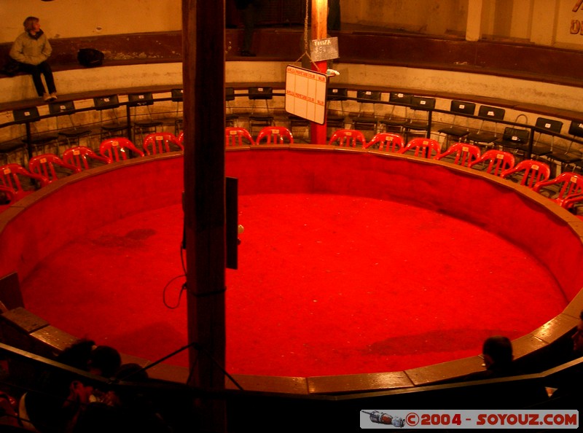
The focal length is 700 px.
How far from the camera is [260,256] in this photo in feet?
26.3

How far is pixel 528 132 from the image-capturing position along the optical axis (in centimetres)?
1170

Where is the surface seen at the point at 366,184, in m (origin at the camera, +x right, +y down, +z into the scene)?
(1.05, -0.46, 9.89)

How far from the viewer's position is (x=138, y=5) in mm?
14828

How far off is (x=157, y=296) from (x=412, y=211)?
3.90 meters

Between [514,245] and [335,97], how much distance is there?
5.60 meters

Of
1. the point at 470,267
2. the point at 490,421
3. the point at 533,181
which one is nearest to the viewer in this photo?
the point at 490,421

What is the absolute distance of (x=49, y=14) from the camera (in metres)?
13.7

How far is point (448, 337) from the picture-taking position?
6477 mm

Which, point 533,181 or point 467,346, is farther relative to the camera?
point 533,181

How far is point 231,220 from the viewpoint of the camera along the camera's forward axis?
4.38 m

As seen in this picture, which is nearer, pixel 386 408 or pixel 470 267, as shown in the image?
pixel 386 408

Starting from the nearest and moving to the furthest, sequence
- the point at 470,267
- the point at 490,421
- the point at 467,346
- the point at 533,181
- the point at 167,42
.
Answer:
the point at 490,421 < the point at 467,346 < the point at 470,267 < the point at 533,181 < the point at 167,42

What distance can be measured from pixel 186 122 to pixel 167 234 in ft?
15.5

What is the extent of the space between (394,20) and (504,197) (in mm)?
9829

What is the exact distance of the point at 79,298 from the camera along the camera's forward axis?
7.05 meters

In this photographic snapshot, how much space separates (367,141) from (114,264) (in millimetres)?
7126

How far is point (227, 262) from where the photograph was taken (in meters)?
4.53

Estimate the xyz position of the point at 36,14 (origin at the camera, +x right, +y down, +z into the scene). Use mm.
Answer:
(-4887, -3867, 13523)

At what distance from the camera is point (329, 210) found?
372 inches

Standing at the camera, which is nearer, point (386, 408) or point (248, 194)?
point (386, 408)

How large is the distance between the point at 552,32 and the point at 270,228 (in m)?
8.08

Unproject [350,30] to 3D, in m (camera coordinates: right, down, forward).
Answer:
(1.34, -4.24, 16.09)
